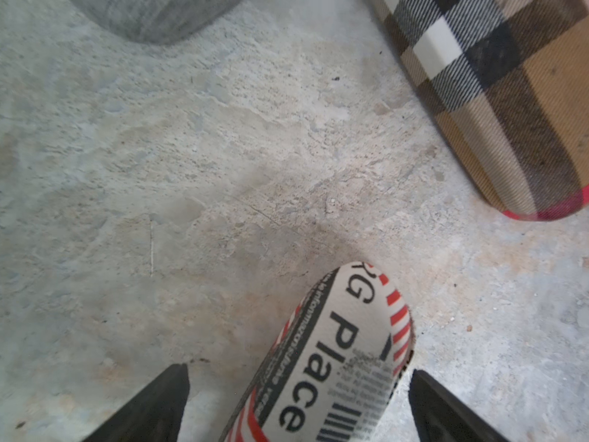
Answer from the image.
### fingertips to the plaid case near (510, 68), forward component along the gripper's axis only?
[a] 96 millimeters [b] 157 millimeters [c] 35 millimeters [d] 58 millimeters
[d]

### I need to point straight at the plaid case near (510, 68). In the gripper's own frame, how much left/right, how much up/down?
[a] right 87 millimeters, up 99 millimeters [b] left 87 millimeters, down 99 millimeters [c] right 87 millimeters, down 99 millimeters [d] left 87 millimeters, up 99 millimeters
[a]

